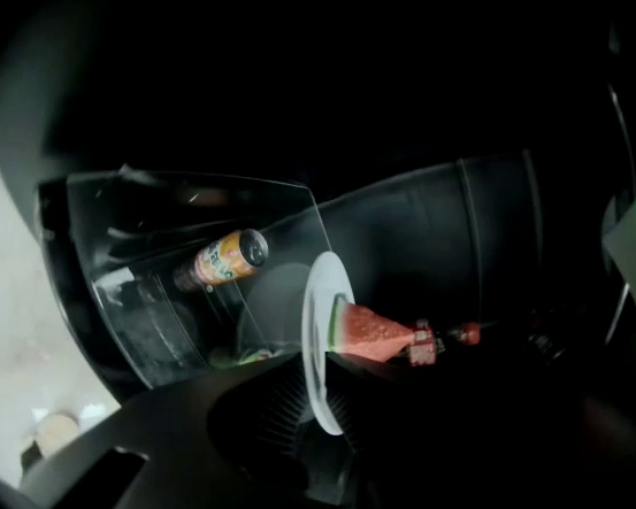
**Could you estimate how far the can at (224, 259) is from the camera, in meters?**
0.213 meters.

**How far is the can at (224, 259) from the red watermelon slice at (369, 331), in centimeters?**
19.4 centimeters.

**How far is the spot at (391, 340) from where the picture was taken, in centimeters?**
13.0 centimeters.

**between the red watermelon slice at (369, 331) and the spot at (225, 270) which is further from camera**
The spot at (225, 270).

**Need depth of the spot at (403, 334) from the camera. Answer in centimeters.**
12.6 centimeters.

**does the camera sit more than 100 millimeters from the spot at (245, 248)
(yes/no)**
Yes.

